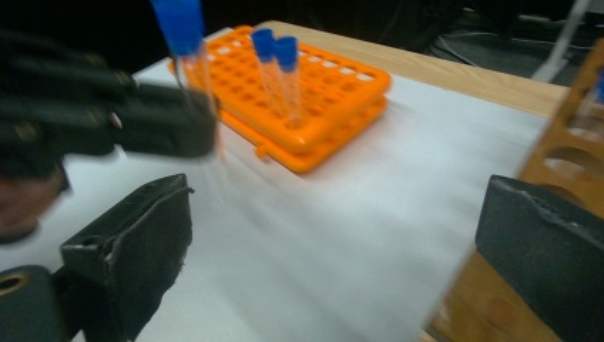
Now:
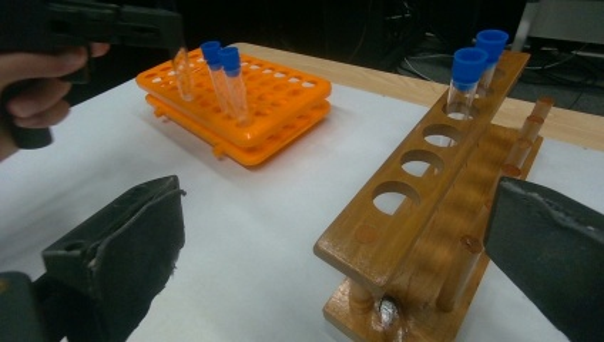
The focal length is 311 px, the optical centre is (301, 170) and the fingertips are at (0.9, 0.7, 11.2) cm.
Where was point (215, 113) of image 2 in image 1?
[259, 108]
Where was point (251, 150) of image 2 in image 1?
[302, 154]
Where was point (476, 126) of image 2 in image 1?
out of view
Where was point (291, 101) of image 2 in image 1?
[348, 98]
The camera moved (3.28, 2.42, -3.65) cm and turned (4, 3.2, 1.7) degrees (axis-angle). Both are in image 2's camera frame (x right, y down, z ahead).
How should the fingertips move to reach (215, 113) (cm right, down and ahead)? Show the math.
In image 1: (259, 108)
Lens distortion: small
Corrected for the turn = (259, 108) rotated by (-4, -3.2, -1.7) degrees = (240, 131)
Shift in x = 240 - 215 = 25 px
Pixels from centre = 240 - 301 = -61 px
Depth = (focal length × move right - pixels from centre × move ahead) / shift = (311 × 3.28 - (-61) × (-3.65)) / 25 = (1020.08 - 222.65) / 25 = 797.43 / 25 = 31.9 cm
Right of the camera = (x - centre x) × depth / focal length = (215 - 301) × 31.9 / 311 = -8.8 cm
Down from the camera = (y - centre y) × depth / focal length = (113 - 170) × 31.9 / 311 = -5.8 cm
Offset = (right, down, depth) - fingertips = (-8.8, -5.8, 31.9) - (0.9, 0.7, 11.2) = (-9.7, -6.5, 20.7) cm
Between the fingers? no
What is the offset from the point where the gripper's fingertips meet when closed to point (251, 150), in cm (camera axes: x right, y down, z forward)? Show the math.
In image 1: (302, 154)
Lens distortion: small
Corrected for the turn = (302, 154) rotated by (-4, -3.2, -1.7) degrees = (284, 176)
Shift in x = 284 - 251 = 33 px
Pixels from centre = 284 - 301 = -17 px
Depth = (focal length × move right - pixels from centre × move ahead) / shift = (311 × 3.28 - (-17) × (-3.65)) / 33 = (1020.08 - 62.05) / 33 = 958.03 / 33 = 29.0 cm
Right of the camera = (x - centre x) × depth / focal length = (251 - 301) × 29.0 / 311 = -4.7 cm
Down from the camera = (y - centre y) × depth / focal length = (150 - 170) × 29.0 / 311 = -1.9 cm
Offset = (right, down, depth) - fingertips = (-4.7, -1.9, 29.0) - (0.9, 0.7, 11.2) = (-5.6, -2.6, 17.8) cm
Between the fingers? no
